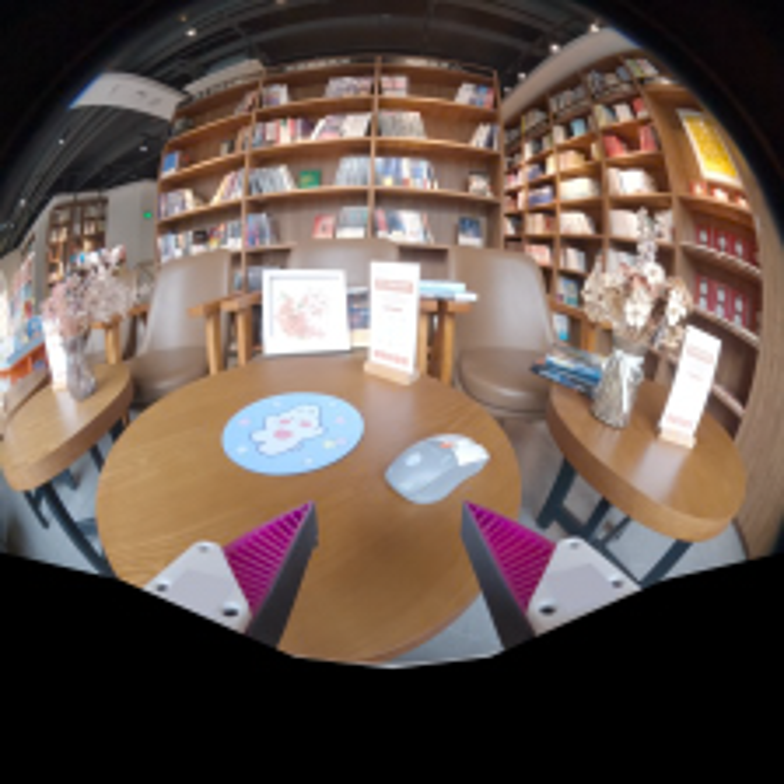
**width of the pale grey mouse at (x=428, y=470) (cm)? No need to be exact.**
7

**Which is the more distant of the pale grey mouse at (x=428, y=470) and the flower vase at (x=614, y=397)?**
flower vase

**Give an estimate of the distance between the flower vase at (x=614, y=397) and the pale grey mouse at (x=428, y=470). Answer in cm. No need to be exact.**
37

